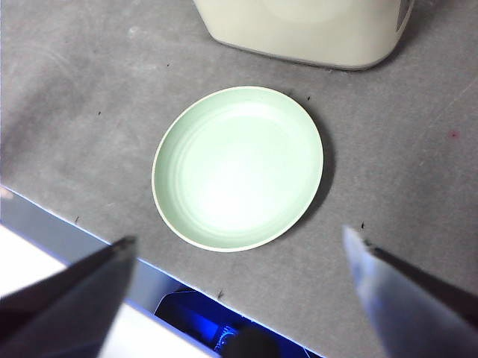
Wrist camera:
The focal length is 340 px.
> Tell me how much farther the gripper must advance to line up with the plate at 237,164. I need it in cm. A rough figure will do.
about 26 centimeters
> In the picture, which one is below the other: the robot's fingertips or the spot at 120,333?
the spot at 120,333
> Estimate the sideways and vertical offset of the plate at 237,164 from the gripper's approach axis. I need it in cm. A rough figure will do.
left 1 centimeter / down 6 centimeters
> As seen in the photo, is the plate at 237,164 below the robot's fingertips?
no
